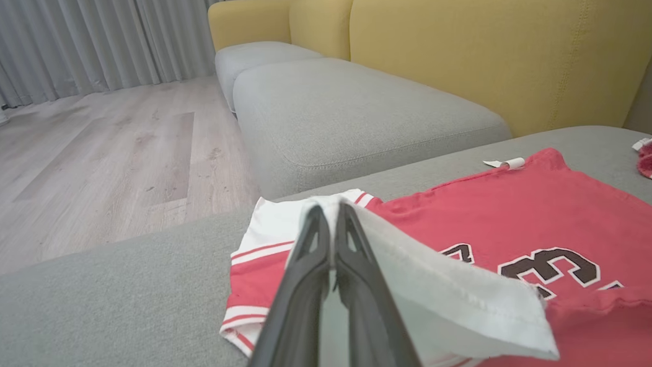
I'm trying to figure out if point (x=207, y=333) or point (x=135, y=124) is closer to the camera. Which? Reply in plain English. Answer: Between point (x=207, y=333) and point (x=135, y=124), the one closer to the camera is point (x=207, y=333).
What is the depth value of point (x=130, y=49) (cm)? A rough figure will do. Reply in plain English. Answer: The distance from the camera to point (x=130, y=49) is 297 cm.
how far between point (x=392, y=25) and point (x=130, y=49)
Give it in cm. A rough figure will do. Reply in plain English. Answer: Measured in 3D, the distance from point (x=392, y=25) to point (x=130, y=49) is 293 cm.
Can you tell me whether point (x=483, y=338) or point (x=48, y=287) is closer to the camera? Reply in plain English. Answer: Of point (x=483, y=338) and point (x=48, y=287), the shallower in depth is point (x=483, y=338).
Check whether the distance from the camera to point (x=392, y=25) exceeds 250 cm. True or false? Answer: false
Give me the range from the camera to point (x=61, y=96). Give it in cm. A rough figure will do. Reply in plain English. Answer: Point (x=61, y=96) lies at roughly 296 cm from the camera.
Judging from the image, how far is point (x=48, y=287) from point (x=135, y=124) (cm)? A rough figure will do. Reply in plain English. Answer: Going straight from point (x=48, y=287) to point (x=135, y=124) covers 201 cm.
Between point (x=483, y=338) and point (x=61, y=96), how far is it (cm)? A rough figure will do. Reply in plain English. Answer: Measured point to point, point (x=61, y=96) and point (x=483, y=338) are 404 cm apart.
